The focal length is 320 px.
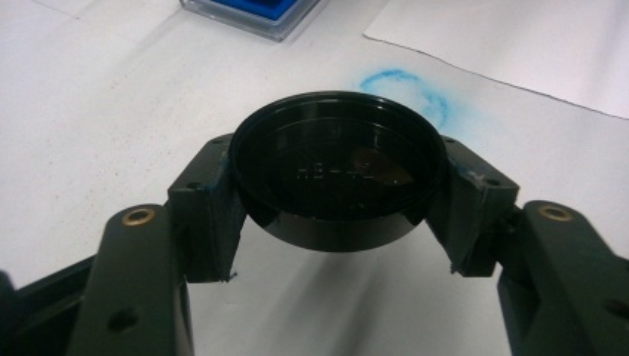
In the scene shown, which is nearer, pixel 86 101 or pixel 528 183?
pixel 528 183

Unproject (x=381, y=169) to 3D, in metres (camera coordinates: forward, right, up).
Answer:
(0.100, 0.021, 0.003)

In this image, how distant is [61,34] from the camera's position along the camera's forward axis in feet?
0.746

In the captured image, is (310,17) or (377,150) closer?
(377,150)

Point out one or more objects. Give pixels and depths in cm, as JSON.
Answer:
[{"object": "bench", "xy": [110, 110], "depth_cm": 18.5}, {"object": "round black plastic lid", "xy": [337, 169], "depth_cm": 10.0}]

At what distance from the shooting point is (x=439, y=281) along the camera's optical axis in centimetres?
12.1

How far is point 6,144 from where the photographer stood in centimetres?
18.0

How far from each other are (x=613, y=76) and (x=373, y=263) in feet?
0.500

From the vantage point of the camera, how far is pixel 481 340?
11.0 cm

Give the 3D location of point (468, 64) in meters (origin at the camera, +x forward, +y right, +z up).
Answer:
(0.171, 0.082, 0.061)

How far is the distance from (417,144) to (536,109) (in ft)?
0.311

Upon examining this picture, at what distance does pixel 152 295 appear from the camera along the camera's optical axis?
0.052 metres

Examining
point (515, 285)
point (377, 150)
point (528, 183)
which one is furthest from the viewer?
point (528, 183)

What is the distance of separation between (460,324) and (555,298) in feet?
0.217

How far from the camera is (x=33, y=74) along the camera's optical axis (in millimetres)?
209

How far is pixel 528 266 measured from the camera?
0.066 meters

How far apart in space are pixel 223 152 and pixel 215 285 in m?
0.064

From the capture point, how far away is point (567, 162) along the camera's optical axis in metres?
0.139
